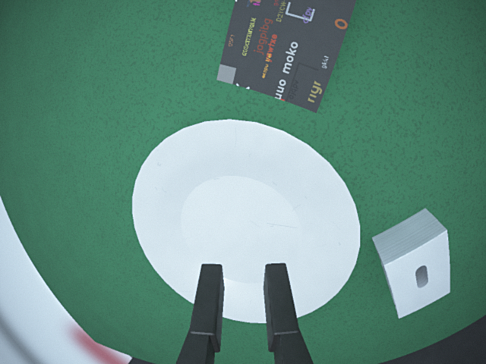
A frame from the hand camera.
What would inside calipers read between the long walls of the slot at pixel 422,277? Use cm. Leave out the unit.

0.8

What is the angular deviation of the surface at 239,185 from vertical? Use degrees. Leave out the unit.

90

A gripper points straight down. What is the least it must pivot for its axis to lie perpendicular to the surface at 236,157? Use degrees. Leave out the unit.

24

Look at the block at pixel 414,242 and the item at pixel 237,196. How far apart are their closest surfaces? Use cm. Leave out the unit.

1.4

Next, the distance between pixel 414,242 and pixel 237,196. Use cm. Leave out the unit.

11.2

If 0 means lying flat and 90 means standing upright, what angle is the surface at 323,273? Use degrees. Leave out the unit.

24

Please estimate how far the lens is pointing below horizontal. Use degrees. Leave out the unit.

66

